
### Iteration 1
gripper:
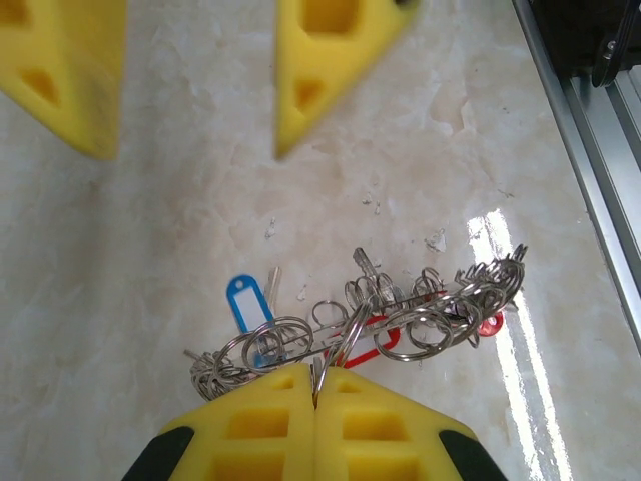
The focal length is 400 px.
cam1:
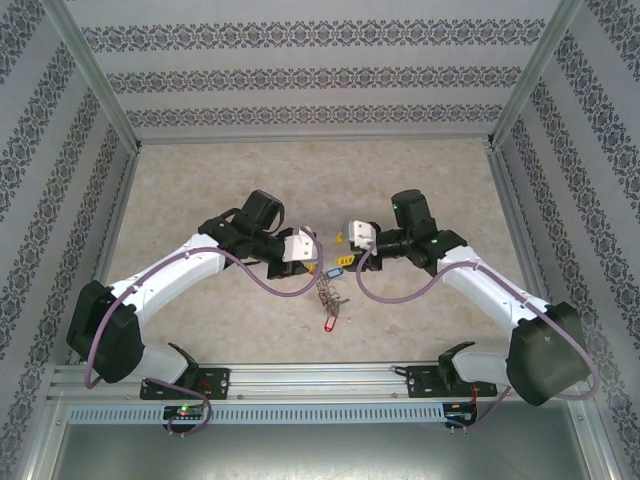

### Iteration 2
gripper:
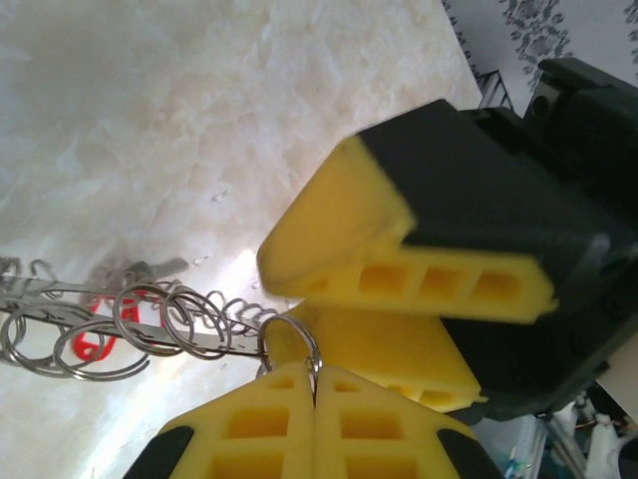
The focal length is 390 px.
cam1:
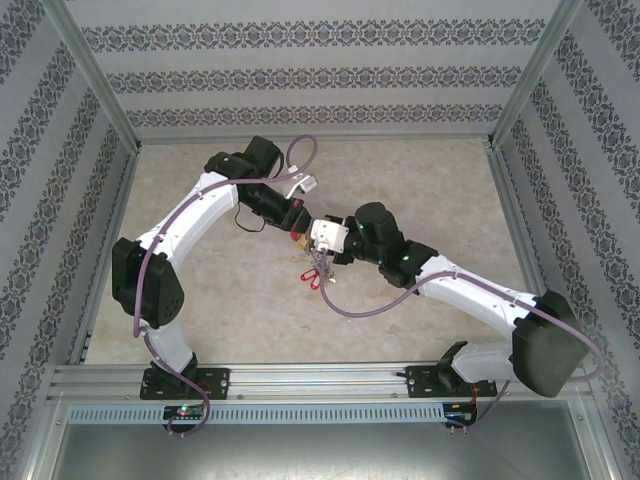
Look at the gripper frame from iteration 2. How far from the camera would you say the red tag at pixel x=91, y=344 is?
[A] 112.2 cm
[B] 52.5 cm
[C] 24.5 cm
C
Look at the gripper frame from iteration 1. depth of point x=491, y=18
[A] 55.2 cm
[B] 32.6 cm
B
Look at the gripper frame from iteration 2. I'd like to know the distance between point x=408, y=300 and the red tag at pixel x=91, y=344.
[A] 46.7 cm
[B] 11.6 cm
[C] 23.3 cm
C
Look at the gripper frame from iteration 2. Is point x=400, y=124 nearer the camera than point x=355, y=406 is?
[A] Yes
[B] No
B
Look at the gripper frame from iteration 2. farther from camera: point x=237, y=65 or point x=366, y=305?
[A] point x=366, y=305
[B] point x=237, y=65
B
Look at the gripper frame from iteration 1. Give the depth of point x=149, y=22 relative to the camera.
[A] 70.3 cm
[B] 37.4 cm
B
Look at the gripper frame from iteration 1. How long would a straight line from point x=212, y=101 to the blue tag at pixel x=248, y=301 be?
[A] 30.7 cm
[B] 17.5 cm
B
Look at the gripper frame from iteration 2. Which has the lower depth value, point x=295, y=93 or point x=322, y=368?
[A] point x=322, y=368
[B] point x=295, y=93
A
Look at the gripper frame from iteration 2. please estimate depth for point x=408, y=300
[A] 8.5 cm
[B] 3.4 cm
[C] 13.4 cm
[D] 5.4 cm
A
